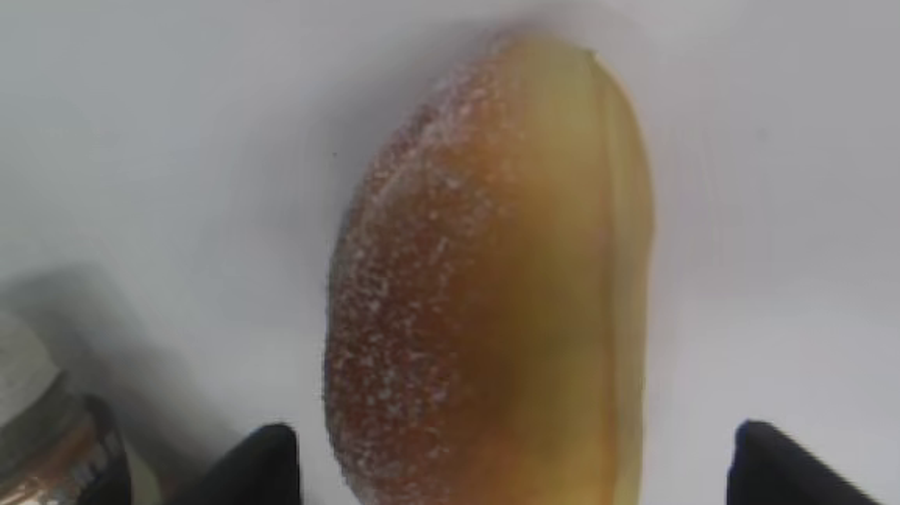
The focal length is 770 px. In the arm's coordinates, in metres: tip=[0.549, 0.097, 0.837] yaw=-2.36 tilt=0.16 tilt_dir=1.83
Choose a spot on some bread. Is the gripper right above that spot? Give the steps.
Bread: at (492, 310)
Where the gripper would land: (518, 438)
Offset right in the image ≈ -0.004 m
Offset up in the image ≈ 0.023 m
Image right, in the arm's axes = (cos(yaw), sin(yaw)) = (cos(-2.36), sin(-2.36)) = (-0.710, -0.704)
Image up, in the arm's axes = (-sin(yaw), cos(yaw)) = (0.704, -0.710)
Move = offset right * image right + offset up * image up = -0.004 * (-0.710, -0.704) + 0.023 * (0.704, -0.710) = (0.019, -0.014) m
Target = tip + move = (0.549, 0.097) + (0.019, -0.014) = (0.568, 0.083) m
Distance to move = sqrt(0.019^2 + (-0.014)^2) = 0.024 m
Lined up (within 0.02 m)? 0.024 >= 0.02, so no
